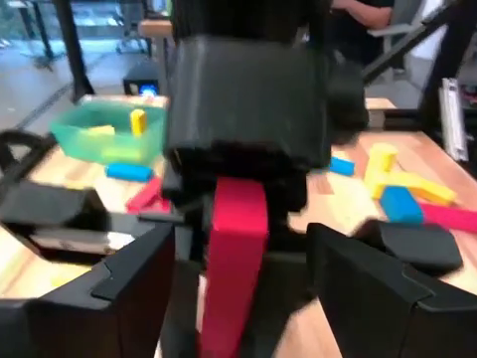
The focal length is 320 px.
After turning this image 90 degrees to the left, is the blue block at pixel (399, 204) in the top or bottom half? Top
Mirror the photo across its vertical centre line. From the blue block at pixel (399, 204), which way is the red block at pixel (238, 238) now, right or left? Right
